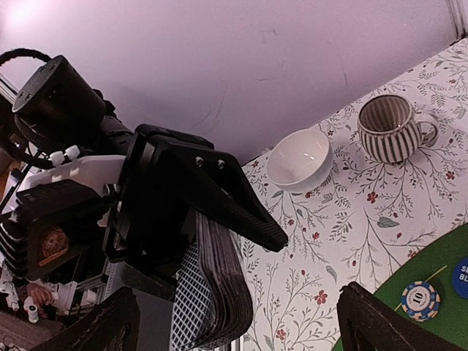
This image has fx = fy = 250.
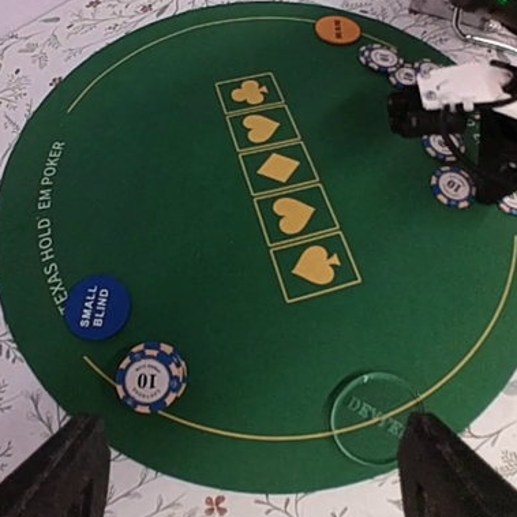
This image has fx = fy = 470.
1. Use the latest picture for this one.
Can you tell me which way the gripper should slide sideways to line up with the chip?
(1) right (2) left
(2)
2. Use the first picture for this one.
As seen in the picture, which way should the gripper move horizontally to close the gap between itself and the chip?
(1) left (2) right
(2)
